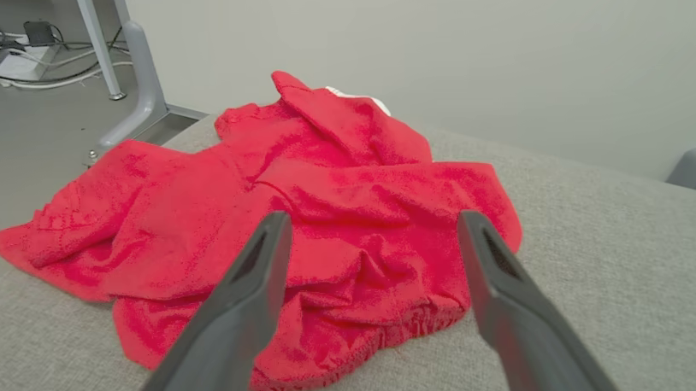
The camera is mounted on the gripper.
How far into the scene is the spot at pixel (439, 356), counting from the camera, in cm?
19.8 centimetres
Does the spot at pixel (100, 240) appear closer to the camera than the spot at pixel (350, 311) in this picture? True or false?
False
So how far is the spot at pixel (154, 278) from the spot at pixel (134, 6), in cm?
73.1 centimetres
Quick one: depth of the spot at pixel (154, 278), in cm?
21.3 centimetres
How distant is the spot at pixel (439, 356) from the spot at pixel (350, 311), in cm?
4.8 centimetres
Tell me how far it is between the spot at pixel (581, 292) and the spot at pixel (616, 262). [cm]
4.2 centimetres
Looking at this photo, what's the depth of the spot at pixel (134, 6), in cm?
76.8 centimetres
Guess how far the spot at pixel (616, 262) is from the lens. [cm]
24.7 centimetres
